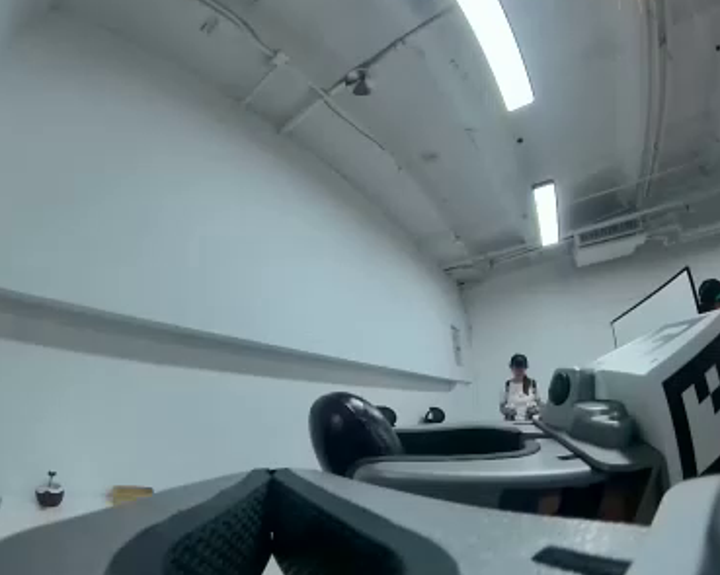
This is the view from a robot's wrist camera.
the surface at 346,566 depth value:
59 mm
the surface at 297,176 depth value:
2156 mm
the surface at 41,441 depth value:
560 mm
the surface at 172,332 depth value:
1145 mm
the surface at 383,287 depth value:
2764 mm
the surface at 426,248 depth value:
4089 mm
